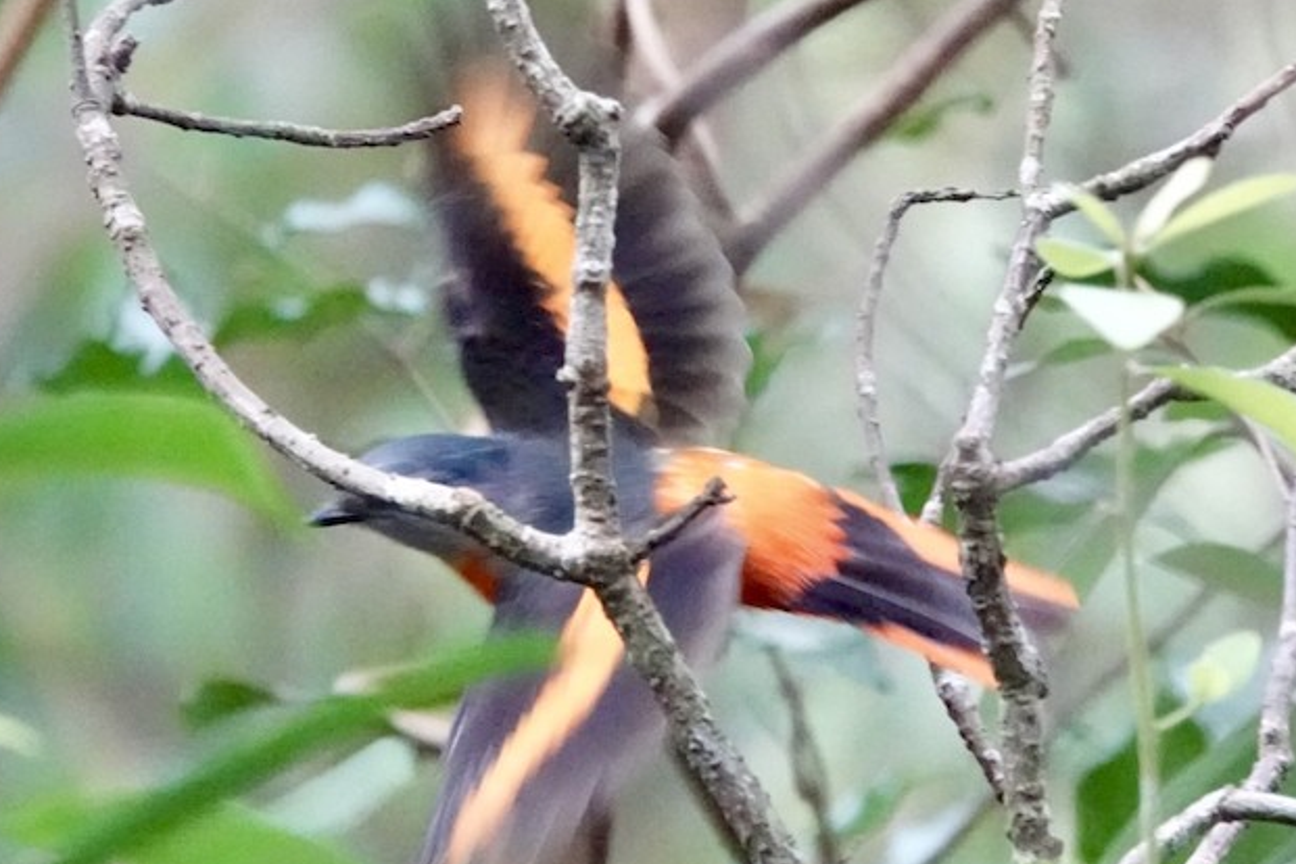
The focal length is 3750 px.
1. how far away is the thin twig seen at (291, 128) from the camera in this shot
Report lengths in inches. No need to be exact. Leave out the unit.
27
